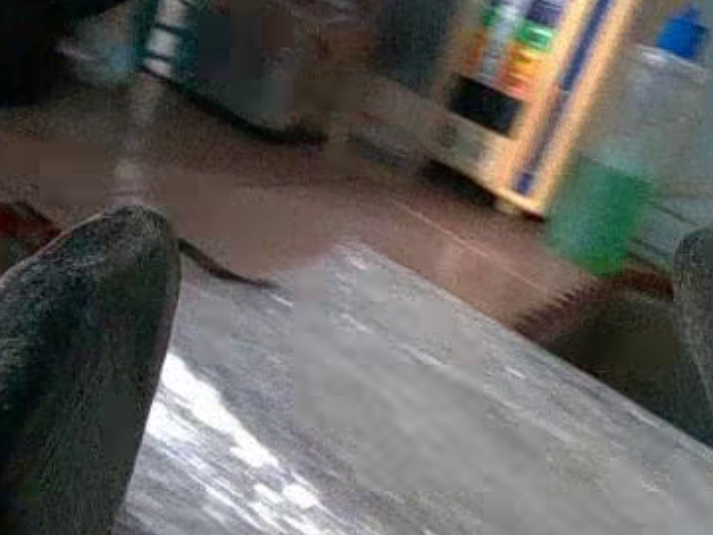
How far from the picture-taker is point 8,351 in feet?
0.214

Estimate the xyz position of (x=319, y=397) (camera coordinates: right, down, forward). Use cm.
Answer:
(-1.5, 5.1, 32.3)

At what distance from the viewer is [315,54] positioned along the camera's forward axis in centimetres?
60.5

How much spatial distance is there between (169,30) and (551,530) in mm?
499

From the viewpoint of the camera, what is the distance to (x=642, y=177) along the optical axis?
592 mm

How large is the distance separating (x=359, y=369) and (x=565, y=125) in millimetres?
345

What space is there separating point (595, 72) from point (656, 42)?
59 mm

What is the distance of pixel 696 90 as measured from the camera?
0.567 meters

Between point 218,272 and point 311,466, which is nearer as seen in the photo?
point 311,466

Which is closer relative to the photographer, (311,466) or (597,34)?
(311,466)

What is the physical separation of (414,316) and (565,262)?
0.252m

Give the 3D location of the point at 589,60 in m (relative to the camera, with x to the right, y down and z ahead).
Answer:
(0.177, -0.158, 0.596)

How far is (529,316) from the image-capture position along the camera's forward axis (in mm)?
510

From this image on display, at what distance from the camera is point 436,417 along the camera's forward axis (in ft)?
1.108

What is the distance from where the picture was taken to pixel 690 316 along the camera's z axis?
10.2 cm

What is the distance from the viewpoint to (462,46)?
2.084ft

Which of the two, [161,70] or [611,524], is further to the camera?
[161,70]

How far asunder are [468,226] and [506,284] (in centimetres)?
8.9

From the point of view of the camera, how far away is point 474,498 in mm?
299

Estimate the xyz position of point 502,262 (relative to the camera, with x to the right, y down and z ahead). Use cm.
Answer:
(10.4, -0.4, 57.3)

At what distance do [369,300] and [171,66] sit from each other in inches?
13.53

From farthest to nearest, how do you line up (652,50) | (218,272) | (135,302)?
(652,50)
(218,272)
(135,302)

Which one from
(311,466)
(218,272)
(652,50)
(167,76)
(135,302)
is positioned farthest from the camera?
(167,76)
